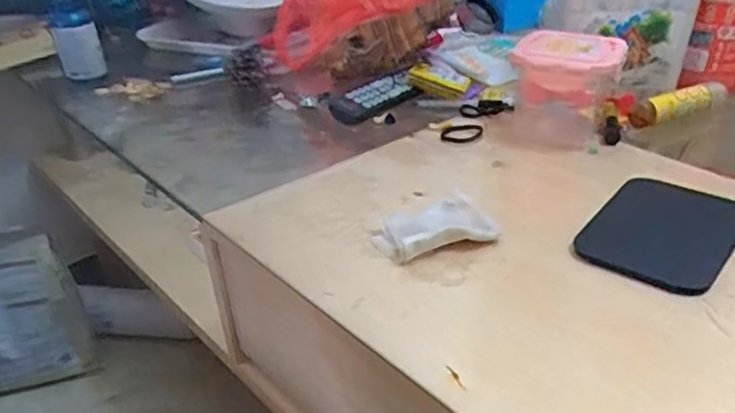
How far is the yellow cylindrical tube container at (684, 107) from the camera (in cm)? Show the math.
Edge pixels: (627, 119), (727, 89)
Actual size ≈ 12.3 cm
Size in the image = √((727 - 627)² + (119 - 89)²) = 104 px
Focal length ≈ 620 px
Depth = focal length · actual size / size in the image = 620 · 12.3 / 104 = 73.3 cm
